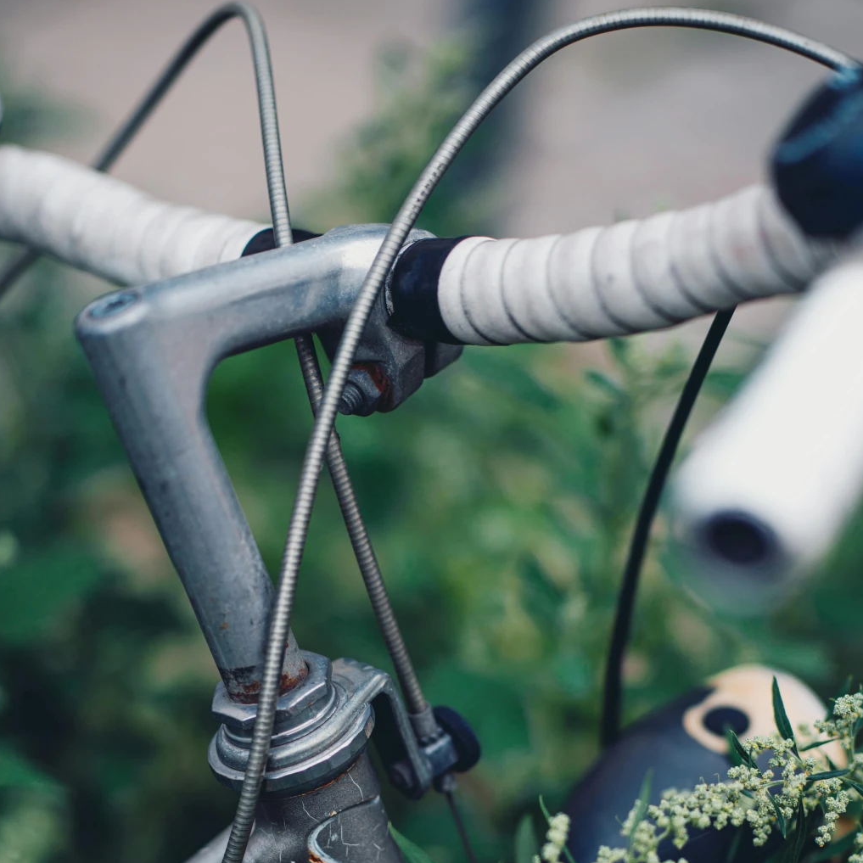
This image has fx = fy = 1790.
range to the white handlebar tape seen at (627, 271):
15 in.
